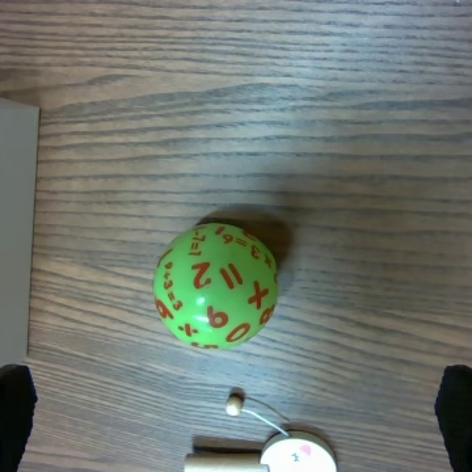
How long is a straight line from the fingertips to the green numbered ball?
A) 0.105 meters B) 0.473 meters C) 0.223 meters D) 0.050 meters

A)

